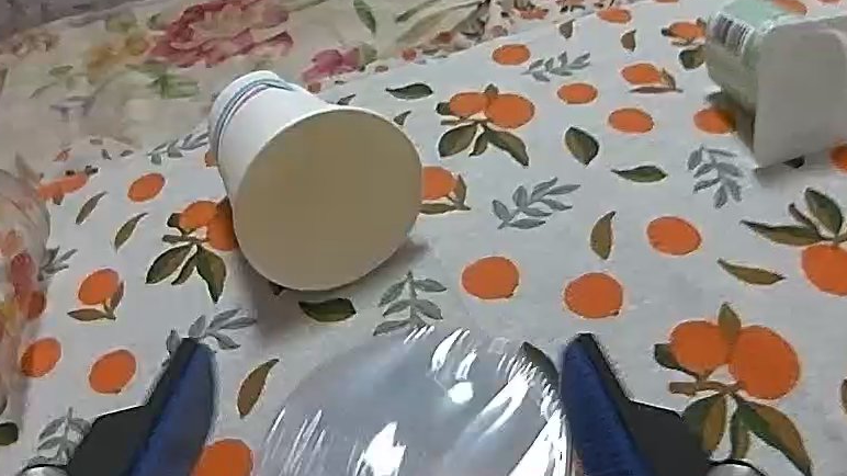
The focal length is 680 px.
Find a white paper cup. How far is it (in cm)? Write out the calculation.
Location: (315, 190)
Edges: (268, 281), (337, 104)
Span in pixels = √((337 − 268)² + (281 − 104)²) = 190 px
Actual span ≈ 6.7 cm
Depth = focal length × actual span ÷ span in pixels = 680 × 6.7 ÷ 190 = 24.0 cm
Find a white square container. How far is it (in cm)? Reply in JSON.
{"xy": [792, 75], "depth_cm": 23.6}
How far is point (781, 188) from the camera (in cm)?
24.5
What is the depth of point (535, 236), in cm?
25.3
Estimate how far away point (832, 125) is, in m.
0.249
